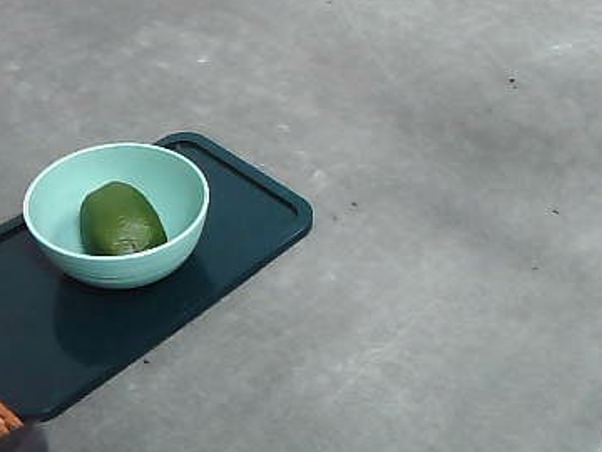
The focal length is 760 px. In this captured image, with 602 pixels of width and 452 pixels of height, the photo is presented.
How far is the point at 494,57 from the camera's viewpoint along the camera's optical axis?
0.804 meters

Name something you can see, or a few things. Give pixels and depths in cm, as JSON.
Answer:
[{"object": "dark green avocado", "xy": [121, 216], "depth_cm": 53.9}]

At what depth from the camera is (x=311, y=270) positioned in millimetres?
565

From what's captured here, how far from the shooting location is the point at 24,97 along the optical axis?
28.33 inches

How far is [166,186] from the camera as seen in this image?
0.578 metres

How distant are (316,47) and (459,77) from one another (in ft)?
0.499

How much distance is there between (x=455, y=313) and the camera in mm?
535

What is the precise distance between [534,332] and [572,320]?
0.033 meters

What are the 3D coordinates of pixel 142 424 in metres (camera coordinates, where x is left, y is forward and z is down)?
(0.096, 0.463, 0.121)

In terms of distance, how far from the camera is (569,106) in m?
0.740

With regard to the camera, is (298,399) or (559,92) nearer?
(298,399)

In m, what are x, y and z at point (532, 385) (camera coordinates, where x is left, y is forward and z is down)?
(-0.152, 0.490, 0.105)

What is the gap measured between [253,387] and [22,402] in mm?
140

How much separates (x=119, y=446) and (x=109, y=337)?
0.083 meters

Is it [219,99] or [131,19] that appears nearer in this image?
[219,99]

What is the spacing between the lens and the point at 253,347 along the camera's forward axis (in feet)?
1.671

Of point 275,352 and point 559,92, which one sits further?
point 559,92

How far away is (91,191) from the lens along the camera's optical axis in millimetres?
572
